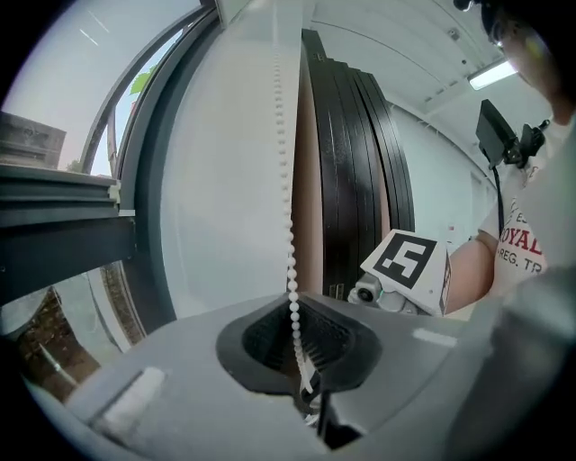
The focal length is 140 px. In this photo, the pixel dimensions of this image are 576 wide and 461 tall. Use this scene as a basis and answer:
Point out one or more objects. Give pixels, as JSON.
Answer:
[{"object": "white bead chain", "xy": [285, 179]}]

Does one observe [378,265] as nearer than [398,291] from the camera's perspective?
No

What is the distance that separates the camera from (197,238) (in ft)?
0.711

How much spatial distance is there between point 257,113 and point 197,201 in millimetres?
205

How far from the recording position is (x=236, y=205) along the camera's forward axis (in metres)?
0.225

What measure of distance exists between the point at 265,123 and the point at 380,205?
0.420 meters

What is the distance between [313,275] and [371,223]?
27.0 cm

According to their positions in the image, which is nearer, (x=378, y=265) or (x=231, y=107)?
(x=378, y=265)

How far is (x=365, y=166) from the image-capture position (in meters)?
0.390

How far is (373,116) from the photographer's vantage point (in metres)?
0.377

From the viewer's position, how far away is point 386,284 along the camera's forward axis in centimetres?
10.3

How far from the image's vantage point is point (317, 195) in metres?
0.290

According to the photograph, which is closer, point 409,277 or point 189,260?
point 409,277

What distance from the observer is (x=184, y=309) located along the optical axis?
8.93 inches

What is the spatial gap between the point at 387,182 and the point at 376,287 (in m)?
0.449

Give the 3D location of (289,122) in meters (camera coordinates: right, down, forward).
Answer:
(0.001, -0.202, 0.223)

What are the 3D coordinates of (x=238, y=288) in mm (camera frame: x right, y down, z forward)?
(-99, 118, 240)

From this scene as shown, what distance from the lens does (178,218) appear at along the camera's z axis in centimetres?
20.9
